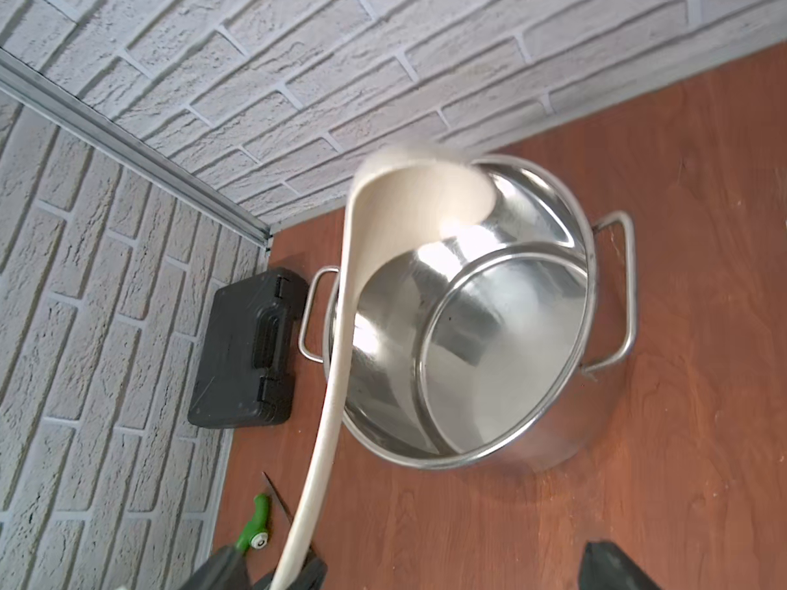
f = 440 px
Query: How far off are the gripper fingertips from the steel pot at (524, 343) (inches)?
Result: 16.4 in.
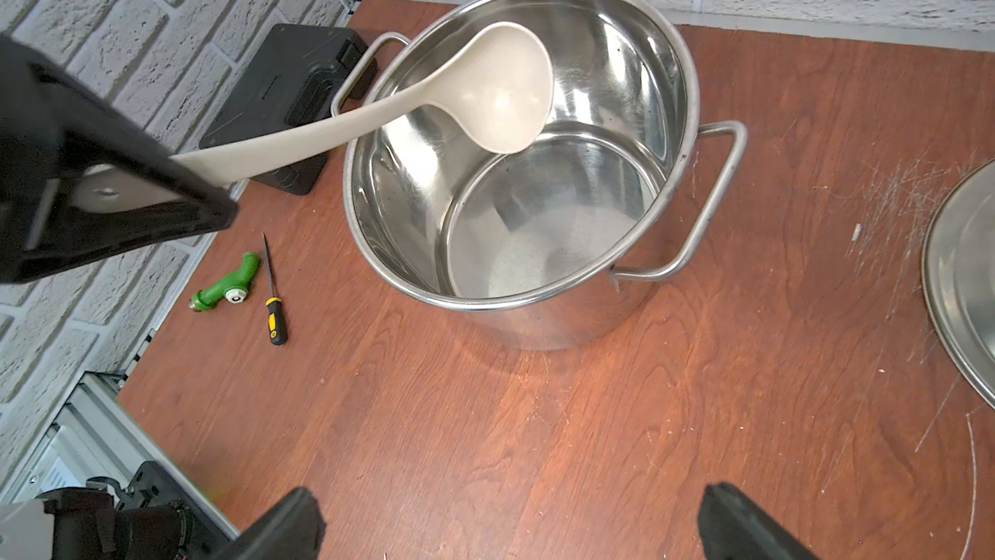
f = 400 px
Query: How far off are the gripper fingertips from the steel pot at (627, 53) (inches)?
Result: 13.6 in.
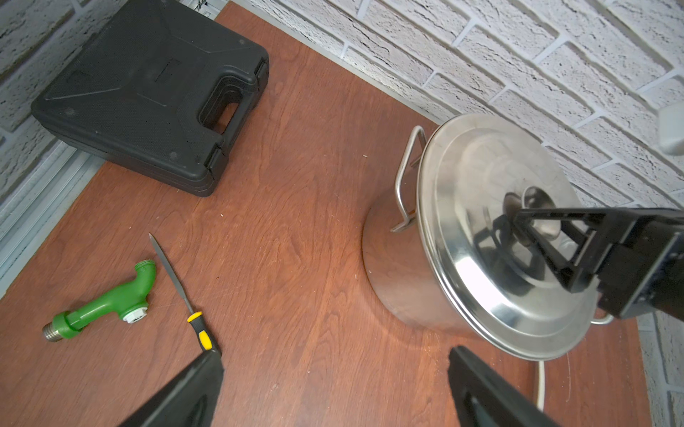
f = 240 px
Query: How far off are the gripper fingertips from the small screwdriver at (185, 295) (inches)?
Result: 10.7 in.
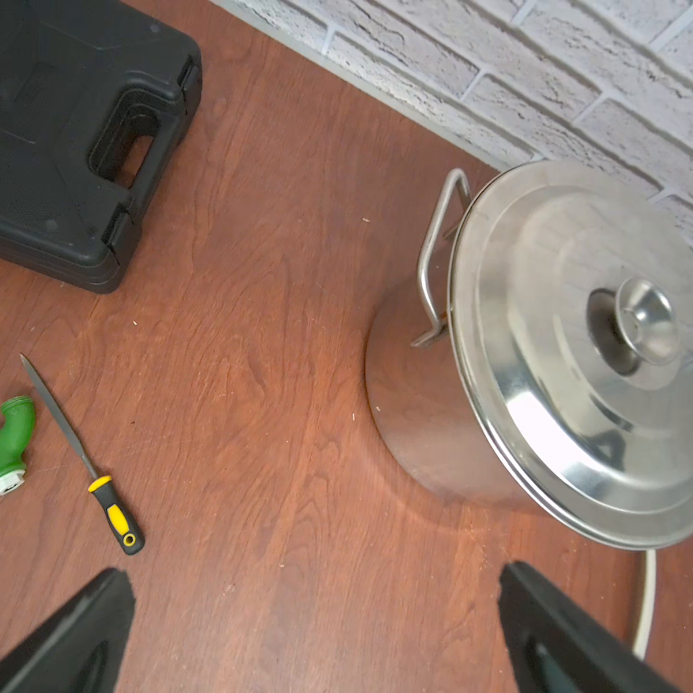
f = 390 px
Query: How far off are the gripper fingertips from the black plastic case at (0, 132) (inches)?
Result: 13.6 in.
